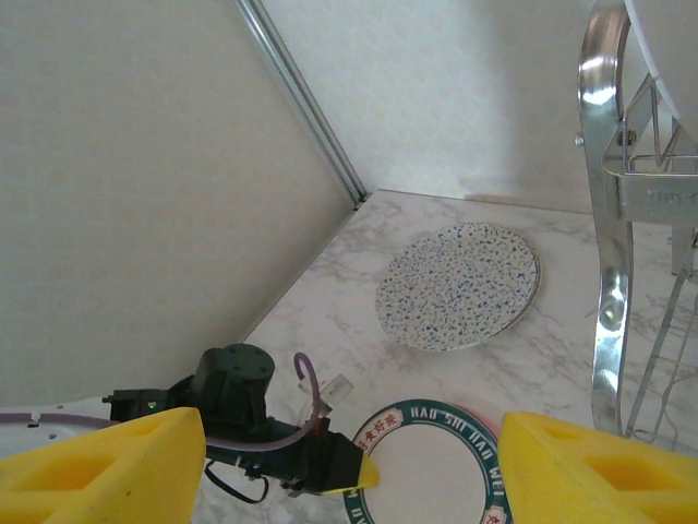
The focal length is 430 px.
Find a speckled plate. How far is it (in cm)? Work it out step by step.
Pixel: (459, 286)
Edges: (378, 318), (537, 257)
Size in pixels = √((537 - 378)² + (318 - 257)²) = 170 px
Real size ≈ 25.5 cm
Depth = focal length × real size / size in pixels = 430 × 25.5 / 170 = 64.5 cm
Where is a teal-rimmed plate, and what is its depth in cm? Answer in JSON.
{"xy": [436, 457], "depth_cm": 51.4}
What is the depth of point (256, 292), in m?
0.928
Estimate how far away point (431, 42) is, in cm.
60.1
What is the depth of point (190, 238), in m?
0.806
